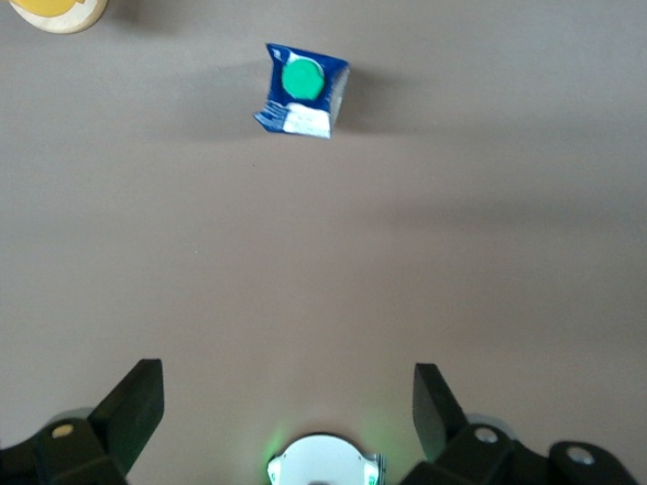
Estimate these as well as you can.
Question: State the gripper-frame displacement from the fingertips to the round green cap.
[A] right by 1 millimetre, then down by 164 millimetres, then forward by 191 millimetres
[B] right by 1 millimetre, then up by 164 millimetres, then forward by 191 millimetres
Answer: [B]

